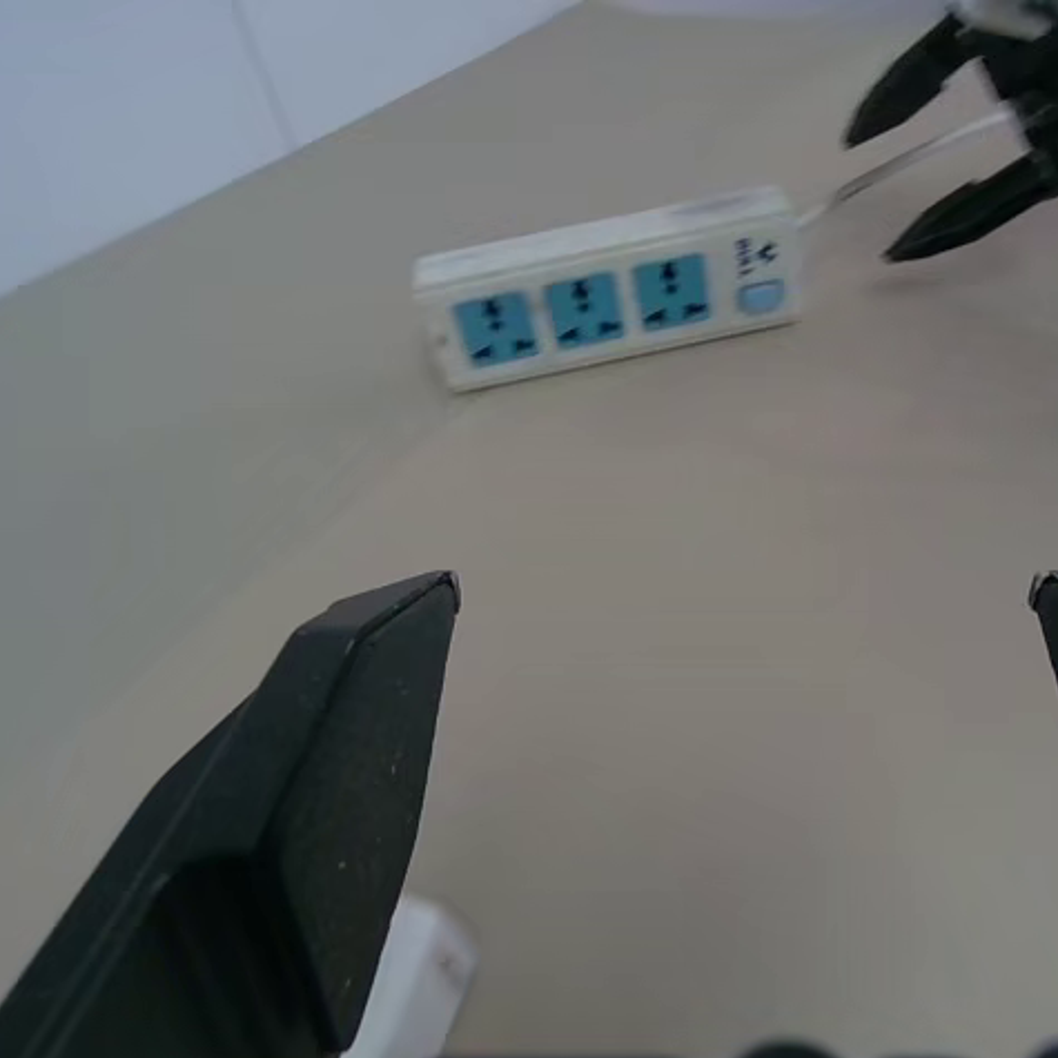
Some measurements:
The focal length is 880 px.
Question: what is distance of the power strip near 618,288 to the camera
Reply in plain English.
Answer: Maybe 394 millimetres.

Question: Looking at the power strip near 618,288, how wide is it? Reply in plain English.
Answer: Probably around 62 millimetres.

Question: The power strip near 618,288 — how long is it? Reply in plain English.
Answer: Roughly 171 millimetres at its longest.

